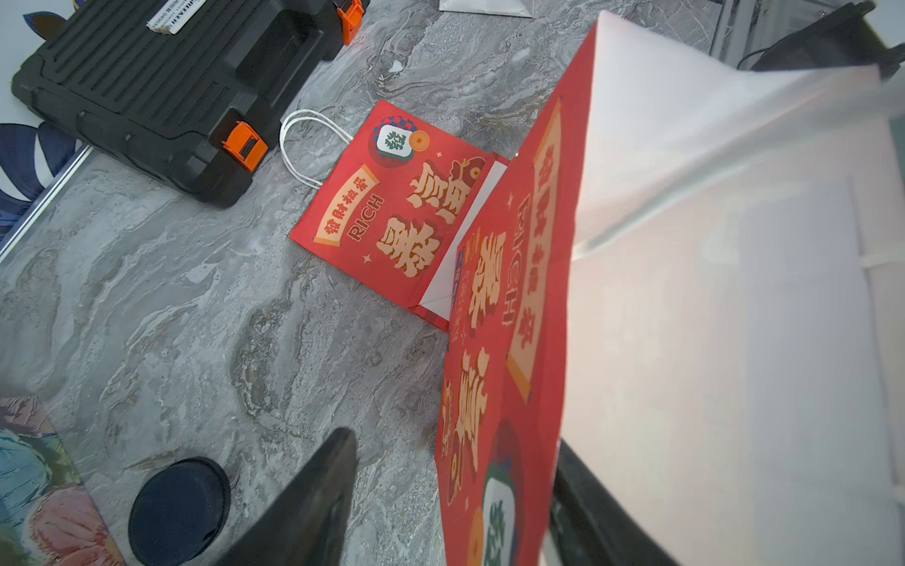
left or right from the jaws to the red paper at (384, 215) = Left
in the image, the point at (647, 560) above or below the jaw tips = Below
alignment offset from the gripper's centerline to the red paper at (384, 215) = Left by 7.3 cm and down by 3.0 cm
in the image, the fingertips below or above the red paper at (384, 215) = Below
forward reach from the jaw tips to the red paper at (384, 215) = 30.2 cm
